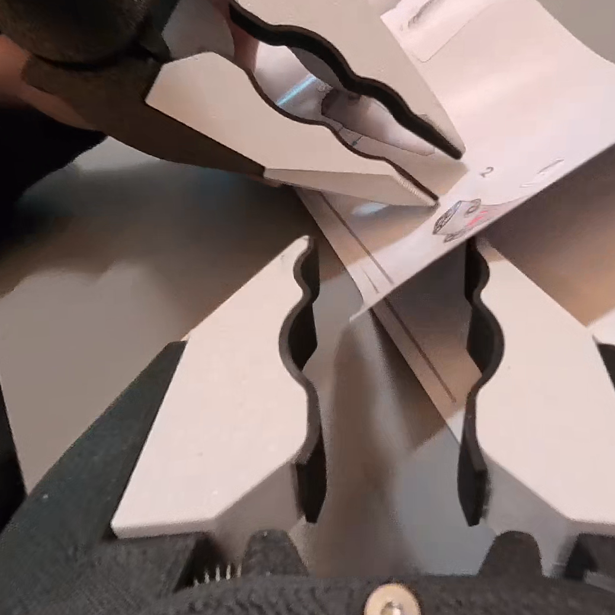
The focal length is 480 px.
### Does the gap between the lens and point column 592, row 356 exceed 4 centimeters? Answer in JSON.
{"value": true}

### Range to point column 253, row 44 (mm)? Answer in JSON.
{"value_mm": 199}

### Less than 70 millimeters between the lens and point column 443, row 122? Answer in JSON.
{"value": false}

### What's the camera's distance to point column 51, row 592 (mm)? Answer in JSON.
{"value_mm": 63}

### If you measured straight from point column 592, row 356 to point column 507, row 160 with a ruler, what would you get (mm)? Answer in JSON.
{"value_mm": 114}

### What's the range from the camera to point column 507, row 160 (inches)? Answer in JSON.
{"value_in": 6.7}

